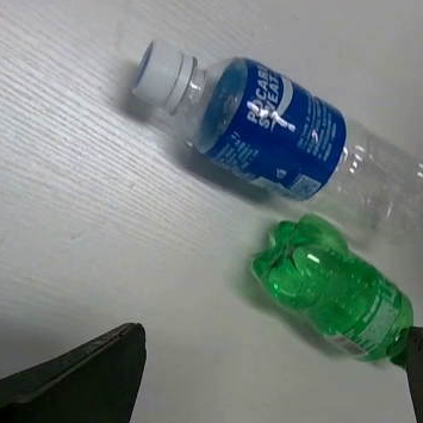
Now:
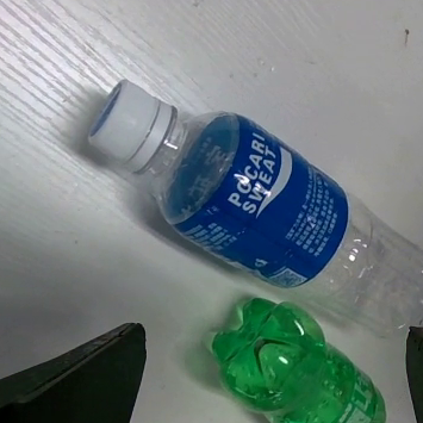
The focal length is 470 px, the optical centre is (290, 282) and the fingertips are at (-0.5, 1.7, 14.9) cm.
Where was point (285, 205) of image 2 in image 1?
[292, 118]
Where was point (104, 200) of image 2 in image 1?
[149, 150]
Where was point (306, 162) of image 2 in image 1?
[304, 88]
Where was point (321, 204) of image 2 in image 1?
[321, 117]
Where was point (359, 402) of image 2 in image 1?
[385, 294]
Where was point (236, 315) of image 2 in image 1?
[269, 241]
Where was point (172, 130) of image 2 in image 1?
[194, 75]
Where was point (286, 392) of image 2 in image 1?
[319, 287]
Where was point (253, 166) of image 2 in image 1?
[261, 89]
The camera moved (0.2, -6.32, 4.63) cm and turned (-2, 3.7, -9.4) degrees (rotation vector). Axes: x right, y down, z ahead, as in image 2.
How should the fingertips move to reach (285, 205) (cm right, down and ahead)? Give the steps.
Same point in image 1: (292, 118)
Lens distortion: small
Corrected for the turn = (292, 118) rotated by (2, -3.7, 9.4) degrees = (290, 100)
Disparity in y = 100 - 205 = -105 px
Pixels from centre = 100 - 282 = -182 px
Depth = (focal length · move down - pixels from centre · move ahead) / disparity = (470 · (-6.32) - (-182) · 4.63) / (-105) = (-2970.4 - (-842.66)) / (-105) = -2127.74 / (-105) = 20.3 cm
Right of the camera = (x - centre x) · depth / focal length = (285 - 290) · 20.3 / 470 = -0.2 cm
Down from the camera = (y - centre y) · depth / focal length = (205 - 282) · 20.3 / 470 = -3.3 cm
Offset = (right, down, depth) - fingertips = (-0.2, -3.3, 20.3) - (-0.5, 1.7, 14.9) = (0.3, -5.0, 5.4) cm
Is that point where the fingertips would close? no
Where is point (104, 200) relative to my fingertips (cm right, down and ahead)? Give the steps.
Same point in image 1: (149, 150)
Lens distortion: small
Corrected for the turn = (149, 150) rotated by (2, -3.7, 9.4) degrees = (139, 105)
Disparity in y = 105 - 200 = -95 px
Pixels from centre = 105 - 282 = -177 px
Depth = (focal length · move down - pixels from centre · move ahead) / disparity = (470 · (-6.32) - (-177) · 4.63) / (-95) = (-2970.4 - (-819.51)) / (-95) = -2150.89 / (-95) = 22.6 cm
Right of the camera = (x - centre x) · depth / focal length = (104 - 290) · 22.6 / 470 = -8.9 cm
Down from the camera = (y - centre y) · depth / focal length = (200 - 282) · 22.6 / 470 = -3.9 cm
Offset = (right, down, depth) - fingertips = (-8.9, -3.9, 22.6) - (-0.5, 1.7, 14.9) = (-8.4, -5.6, 7.7) cm
Is that point where the fingertips would close? no
